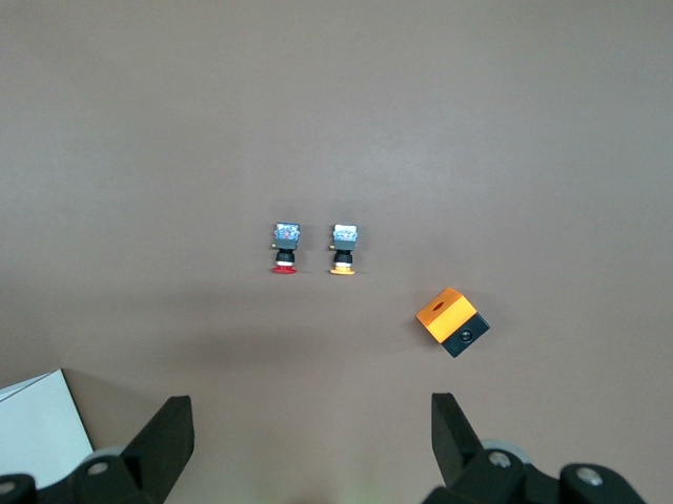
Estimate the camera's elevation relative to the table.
648 mm
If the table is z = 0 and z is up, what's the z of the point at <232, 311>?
0 mm
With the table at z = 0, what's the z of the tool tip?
491 mm
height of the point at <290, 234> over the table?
28 mm
